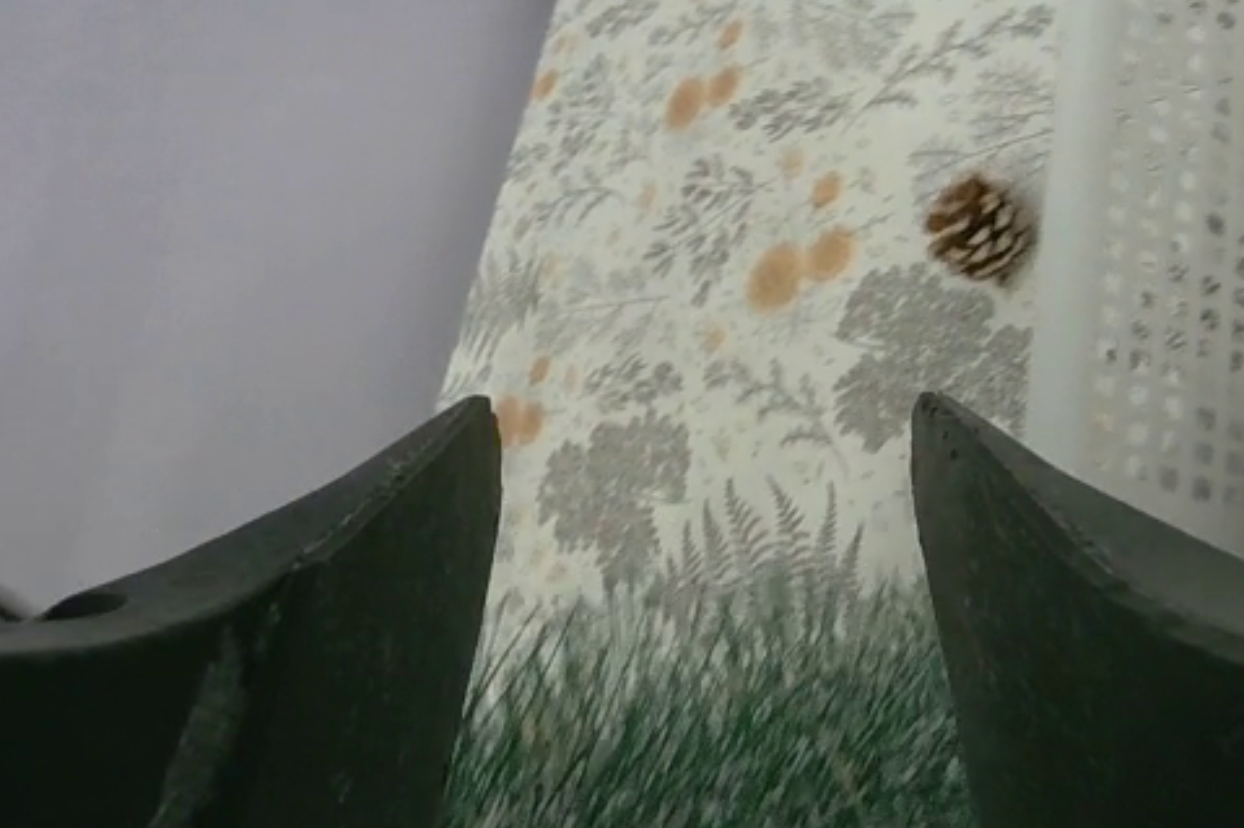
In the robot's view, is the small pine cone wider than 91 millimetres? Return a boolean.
false

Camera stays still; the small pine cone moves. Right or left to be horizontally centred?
left

